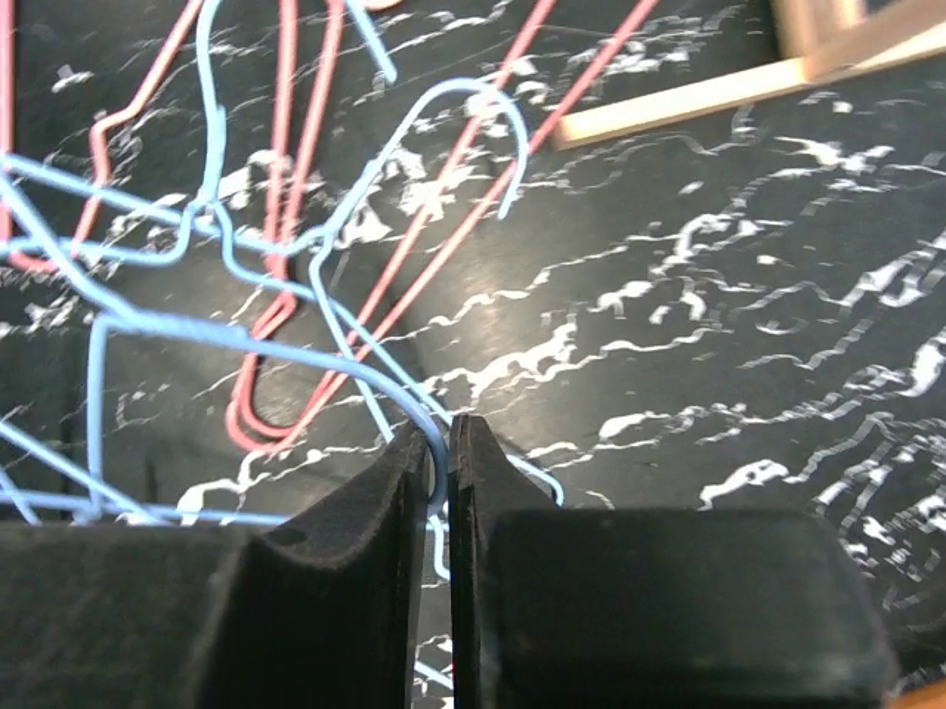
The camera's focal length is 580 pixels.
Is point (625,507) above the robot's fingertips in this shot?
no
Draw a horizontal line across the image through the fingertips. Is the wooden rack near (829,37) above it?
yes
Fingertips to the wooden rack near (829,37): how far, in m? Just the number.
0.273
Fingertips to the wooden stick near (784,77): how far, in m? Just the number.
0.260
